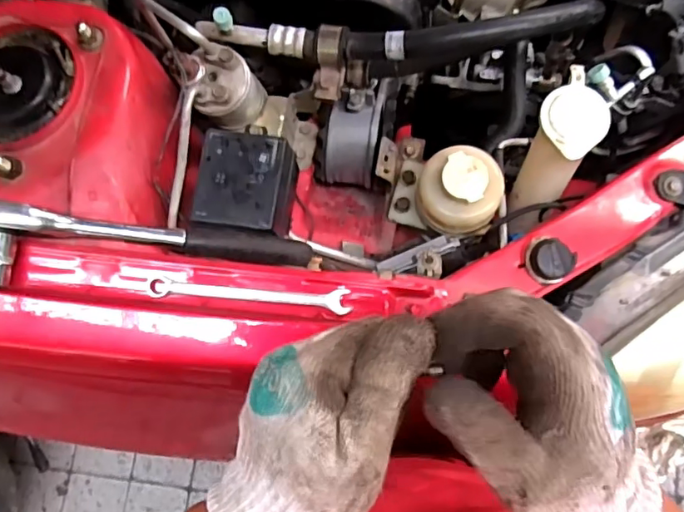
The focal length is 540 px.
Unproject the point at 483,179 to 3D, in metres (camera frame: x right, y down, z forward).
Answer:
(0.125, -0.067, 0.475)

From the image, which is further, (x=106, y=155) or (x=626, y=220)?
(x=626, y=220)

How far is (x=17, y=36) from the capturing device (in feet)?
1.492

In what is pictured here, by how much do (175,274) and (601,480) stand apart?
310mm

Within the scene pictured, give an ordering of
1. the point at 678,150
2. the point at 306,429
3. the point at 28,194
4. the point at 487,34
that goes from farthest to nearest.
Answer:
the point at 678,150 → the point at 487,34 → the point at 28,194 → the point at 306,429

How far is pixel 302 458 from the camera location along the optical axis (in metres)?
0.230

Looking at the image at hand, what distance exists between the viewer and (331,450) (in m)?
0.231

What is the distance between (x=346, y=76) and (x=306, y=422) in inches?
15.43

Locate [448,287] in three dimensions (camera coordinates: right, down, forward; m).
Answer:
(0.088, 0.026, 0.447)

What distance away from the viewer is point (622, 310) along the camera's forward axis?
0.446 metres

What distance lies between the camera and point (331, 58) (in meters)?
0.492

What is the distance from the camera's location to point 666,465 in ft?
4.379

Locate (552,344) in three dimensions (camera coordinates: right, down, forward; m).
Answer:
(0.090, 0.038, 0.231)

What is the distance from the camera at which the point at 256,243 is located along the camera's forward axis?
435 millimetres

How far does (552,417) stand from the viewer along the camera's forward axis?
238 mm

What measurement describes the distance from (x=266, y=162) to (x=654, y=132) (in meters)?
0.536

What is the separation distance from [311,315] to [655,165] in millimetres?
350

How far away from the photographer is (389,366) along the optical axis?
0.233 meters

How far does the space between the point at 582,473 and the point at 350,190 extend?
1.509 feet

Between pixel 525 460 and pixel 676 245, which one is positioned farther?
pixel 676 245

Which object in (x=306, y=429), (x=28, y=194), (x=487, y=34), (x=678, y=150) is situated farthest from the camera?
(x=678, y=150)

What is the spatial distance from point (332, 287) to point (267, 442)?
0.192 meters

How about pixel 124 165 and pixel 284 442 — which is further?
pixel 124 165
